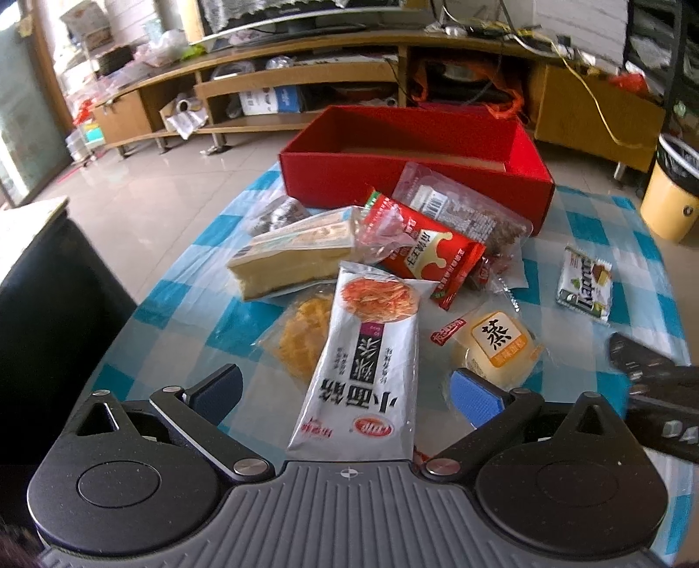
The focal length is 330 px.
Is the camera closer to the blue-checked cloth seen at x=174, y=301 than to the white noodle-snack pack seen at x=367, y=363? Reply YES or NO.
NO
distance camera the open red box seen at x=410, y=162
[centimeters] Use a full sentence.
The range from the camera to the open red box seen at x=410, y=162 is 28.8 centimeters.
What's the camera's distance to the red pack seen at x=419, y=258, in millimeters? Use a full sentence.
The red pack seen at x=419, y=258 lies at roughly 275 millimeters from the camera.
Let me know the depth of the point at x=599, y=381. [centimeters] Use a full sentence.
The point at x=599, y=381 is at a depth of 20.7 centimeters.
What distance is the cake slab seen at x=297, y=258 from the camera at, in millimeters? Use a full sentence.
From where the picture was taken, the cake slab seen at x=297, y=258 is about 249 millimeters away.
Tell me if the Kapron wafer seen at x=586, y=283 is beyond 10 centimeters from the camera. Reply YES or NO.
YES
